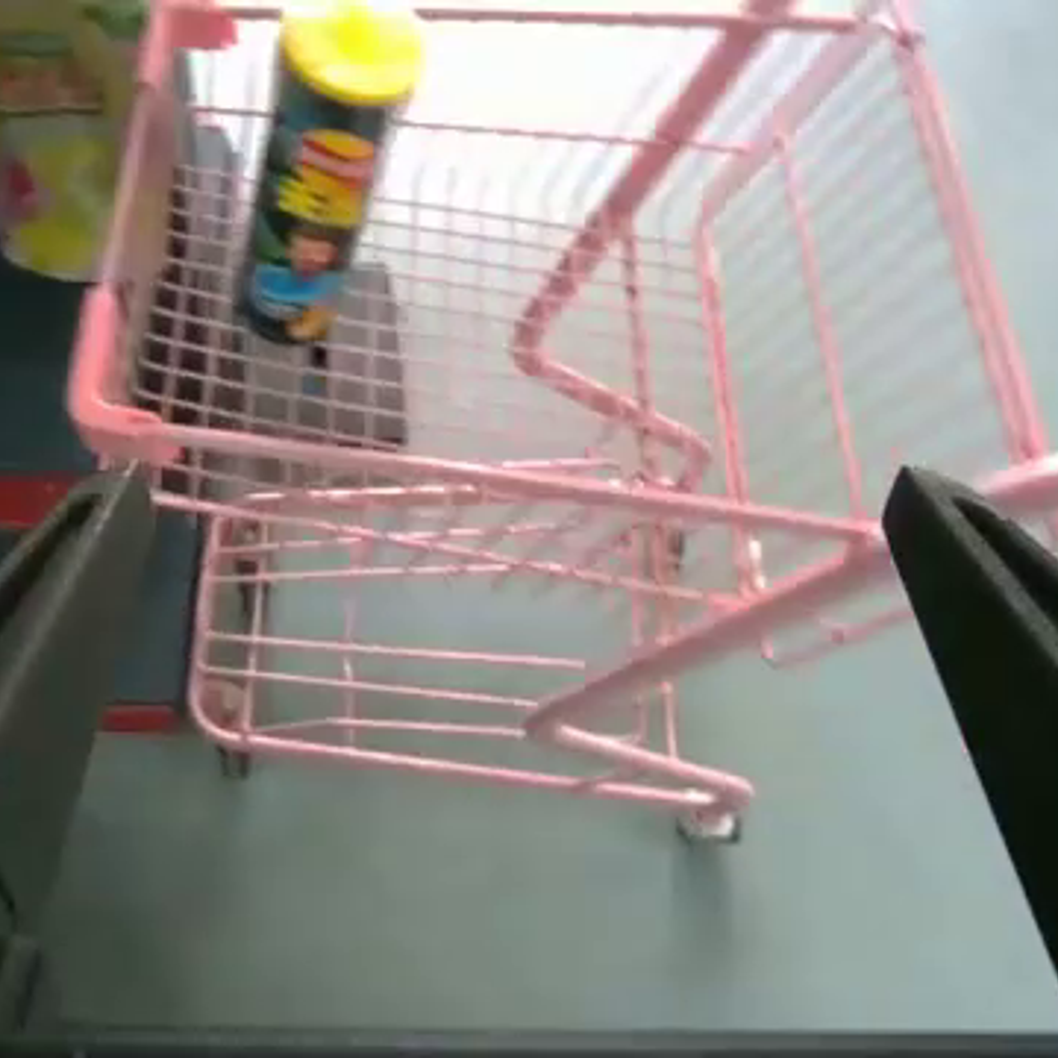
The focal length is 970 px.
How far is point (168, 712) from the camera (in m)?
1.00
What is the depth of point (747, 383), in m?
1.47
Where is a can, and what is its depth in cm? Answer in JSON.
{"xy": [348, 57], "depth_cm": 44.0}
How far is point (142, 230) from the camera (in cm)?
52.4
